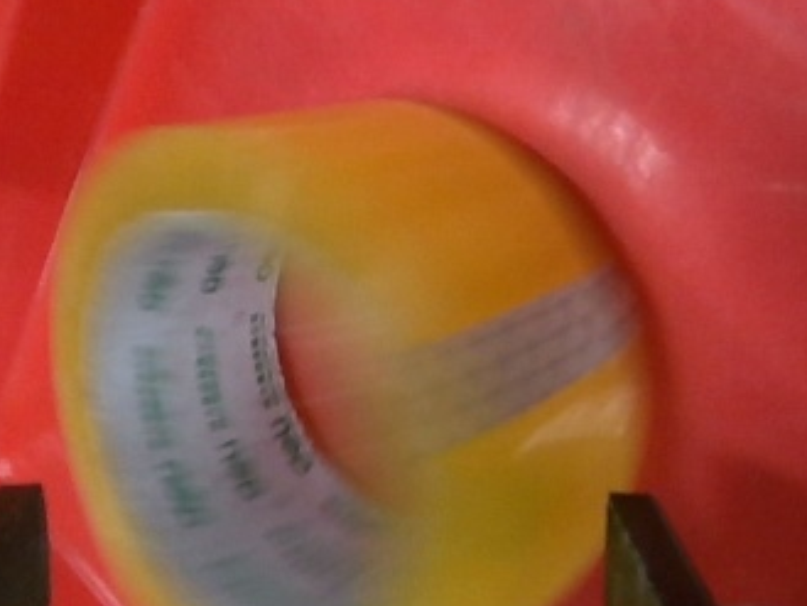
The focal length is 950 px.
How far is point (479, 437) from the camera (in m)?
0.14
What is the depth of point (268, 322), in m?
0.22
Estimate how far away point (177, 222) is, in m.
0.17
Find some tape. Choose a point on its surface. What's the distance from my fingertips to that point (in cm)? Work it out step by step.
Where the fingertips would meet: at (336, 513), depth ≈ 16.4 cm
Tape: at (329, 558), depth ≈ 19.4 cm
Ahead = object depth - fingertip depth = 19.4 - 16.4 = 3.0 cm
Right of the fingertips ≈ -0.3 cm
Down from the fingertips ≈ 2.0 cm
Straight-line distance = √(ahead² + right² + down²) = √(3.0² + (-0.3)² + 2.0²) = 3.6 cm
